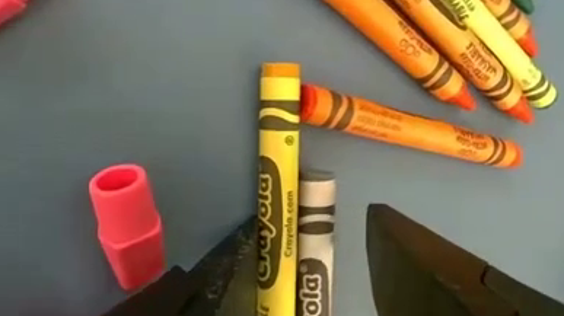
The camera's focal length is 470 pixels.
Prompt: Would you say the grey crayon located at x=314, y=268 is behind the spot at x=140, y=50, depth-wise, from the camera's view?
Response: yes

Prompt: What's the 3D distance the yellow crayon located at x=279, y=224 to the orange crayon located at x=405, y=125? Measure in inches.
Response: 1.7

Prompt: Is the spot at x=216, y=134 located more distant from the camera compared to the orange crayon located at x=405, y=125?
Response: no

Prompt: the spot at x=437, y=82 or the yellow crayon located at x=279, y=224 nearer to camera
Response: yellow crayon located at x=279, y=224

Prompt: Tell me the distance from the viewpoint to the spot at x=410, y=210. Measure in inches.
Response: 5.2

Prompt: What's the z-distance of the spot at x=290, y=56 from the camera? Measure in inches.
Response: 4.2

Prompt: Estimate the camera's range to the spot at x=140, y=77. Measure in inches.
Response: 3.5

Prompt: What's the range from the camera to the spot at x=308, y=219? Measure in inches.
Response: 4.3

